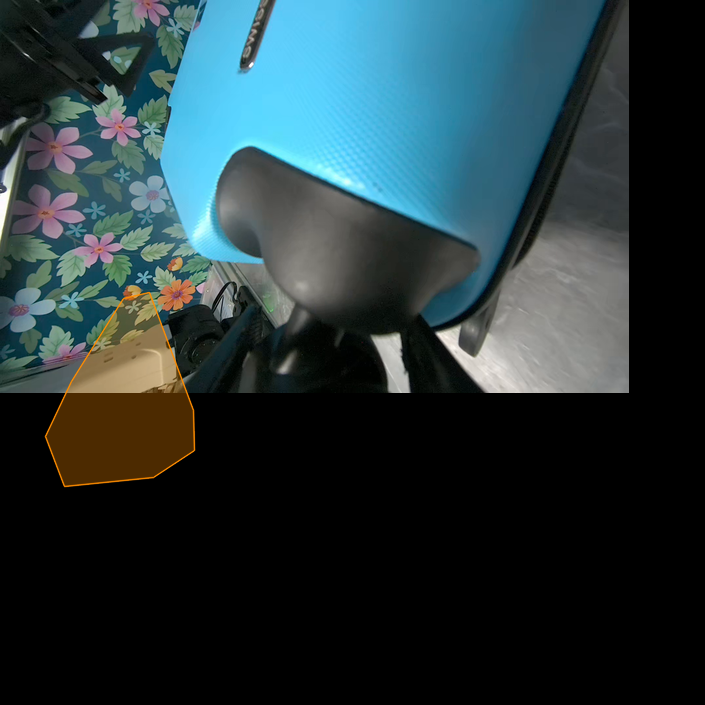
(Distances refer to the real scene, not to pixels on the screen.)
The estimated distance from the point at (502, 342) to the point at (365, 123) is 23.9 centimeters.
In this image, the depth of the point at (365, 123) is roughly 5.5 centimeters.
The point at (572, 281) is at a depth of 16.7 centimeters.
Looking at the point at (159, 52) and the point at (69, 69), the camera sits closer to the point at (69, 69).
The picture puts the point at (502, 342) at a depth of 19.0 centimeters.
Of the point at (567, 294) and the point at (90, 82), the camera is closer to the point at (567, 294).
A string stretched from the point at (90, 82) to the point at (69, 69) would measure 3.2 centimeters.
